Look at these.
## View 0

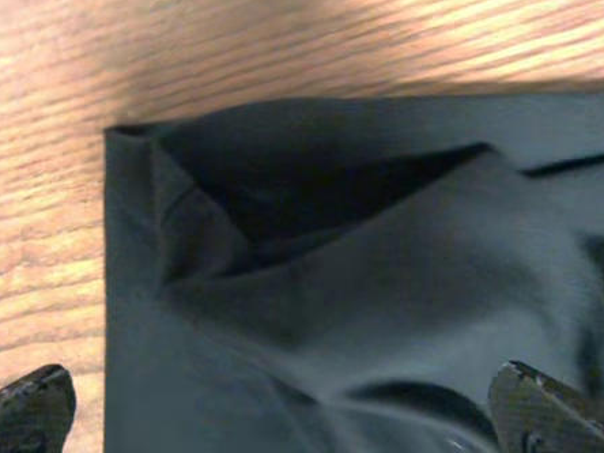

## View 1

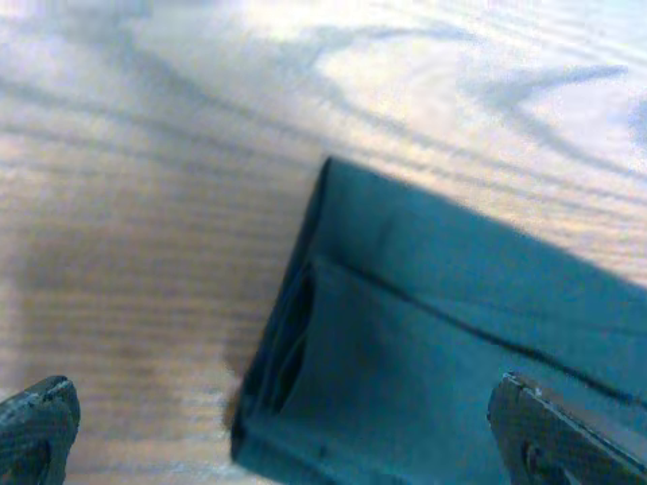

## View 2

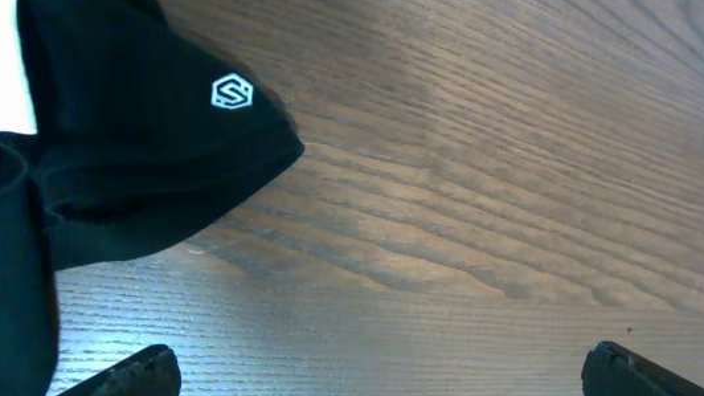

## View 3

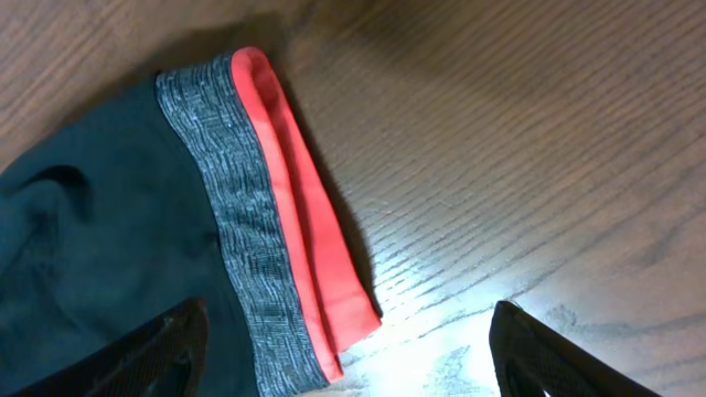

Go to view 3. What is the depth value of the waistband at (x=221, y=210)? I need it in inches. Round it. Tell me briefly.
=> About 8 inches from the camera.
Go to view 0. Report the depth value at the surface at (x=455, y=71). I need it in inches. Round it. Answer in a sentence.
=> It's roughly 7 inches from the lens.
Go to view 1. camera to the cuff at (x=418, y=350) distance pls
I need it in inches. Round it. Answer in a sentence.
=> That's 7 inches.
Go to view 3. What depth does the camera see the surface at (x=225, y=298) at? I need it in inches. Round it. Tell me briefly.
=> Roughly 8 inches.
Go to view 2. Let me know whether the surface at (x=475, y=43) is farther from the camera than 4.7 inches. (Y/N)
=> Y
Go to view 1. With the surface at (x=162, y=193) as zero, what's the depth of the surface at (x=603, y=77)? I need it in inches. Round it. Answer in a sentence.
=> That's about 4 inches.
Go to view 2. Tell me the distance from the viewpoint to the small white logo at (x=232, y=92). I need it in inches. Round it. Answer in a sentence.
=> I'd estimate 8 inches.
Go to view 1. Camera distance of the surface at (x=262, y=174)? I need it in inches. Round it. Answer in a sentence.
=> Its depth is about 7 inches.
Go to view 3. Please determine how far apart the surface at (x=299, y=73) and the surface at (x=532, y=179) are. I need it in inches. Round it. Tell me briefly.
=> Roughly 5 inches in a straight line.
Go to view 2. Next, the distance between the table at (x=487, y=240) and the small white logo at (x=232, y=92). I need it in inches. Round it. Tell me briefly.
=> Roughly 7 inches in a straight line.
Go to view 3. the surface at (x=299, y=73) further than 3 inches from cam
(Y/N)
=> Y
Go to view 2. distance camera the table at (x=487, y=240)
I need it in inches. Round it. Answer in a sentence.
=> Its depth is about 10 inches.
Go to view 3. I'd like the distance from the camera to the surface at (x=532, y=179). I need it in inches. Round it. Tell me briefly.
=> Close to 7 inches.
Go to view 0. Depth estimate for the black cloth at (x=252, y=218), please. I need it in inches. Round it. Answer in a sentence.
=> Its depth is about 7 inches.
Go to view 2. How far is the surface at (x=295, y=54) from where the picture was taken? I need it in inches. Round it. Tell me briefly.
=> Estimated at 9 inches.
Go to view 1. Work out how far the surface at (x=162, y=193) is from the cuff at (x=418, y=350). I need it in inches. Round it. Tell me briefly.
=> 5 inches
